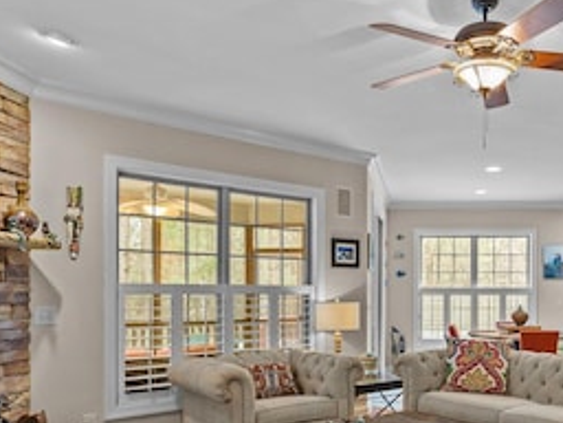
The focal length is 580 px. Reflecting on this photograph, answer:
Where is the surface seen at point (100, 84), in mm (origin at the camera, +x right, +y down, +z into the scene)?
(-1103, -768, 4248)

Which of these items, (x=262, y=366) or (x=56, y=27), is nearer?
(x=56, y=27)

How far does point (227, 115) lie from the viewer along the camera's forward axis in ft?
15.4

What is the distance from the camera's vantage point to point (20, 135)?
13.8 ft

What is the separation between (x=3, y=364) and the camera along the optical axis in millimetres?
3883

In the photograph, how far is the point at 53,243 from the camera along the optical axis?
3872mm

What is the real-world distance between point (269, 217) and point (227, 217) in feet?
1.31

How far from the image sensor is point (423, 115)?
443cm

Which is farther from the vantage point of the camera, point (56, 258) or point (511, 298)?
point (511, 298)

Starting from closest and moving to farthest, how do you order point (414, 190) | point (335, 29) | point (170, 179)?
point (335, 29), point (170, 179), point (414, 190)

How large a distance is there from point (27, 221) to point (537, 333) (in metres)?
5.30

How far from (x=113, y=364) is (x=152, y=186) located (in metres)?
1.36

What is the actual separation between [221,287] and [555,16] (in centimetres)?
346

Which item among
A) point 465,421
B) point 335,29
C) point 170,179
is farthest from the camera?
point 170,179

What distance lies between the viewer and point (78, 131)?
4.47m

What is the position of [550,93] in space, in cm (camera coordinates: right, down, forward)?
(182, -79, 377)

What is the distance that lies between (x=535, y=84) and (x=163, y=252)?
2.98 meters

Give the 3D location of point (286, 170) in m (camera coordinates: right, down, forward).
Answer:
(0.10, -0.32, 5.28)

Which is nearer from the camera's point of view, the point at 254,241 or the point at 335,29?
the point at 335,29

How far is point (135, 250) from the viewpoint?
4.67m

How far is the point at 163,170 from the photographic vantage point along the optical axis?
472 cm

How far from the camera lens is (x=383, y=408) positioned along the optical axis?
628cm

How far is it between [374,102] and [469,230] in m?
4.78
